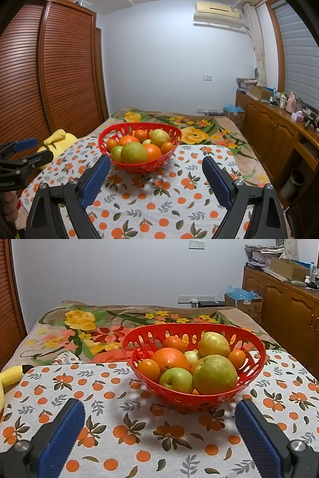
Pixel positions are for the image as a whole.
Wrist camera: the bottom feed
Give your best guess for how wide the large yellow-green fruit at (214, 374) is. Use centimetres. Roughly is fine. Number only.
6

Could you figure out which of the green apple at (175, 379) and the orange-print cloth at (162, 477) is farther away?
green apple

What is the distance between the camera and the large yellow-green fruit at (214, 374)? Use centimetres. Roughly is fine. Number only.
28

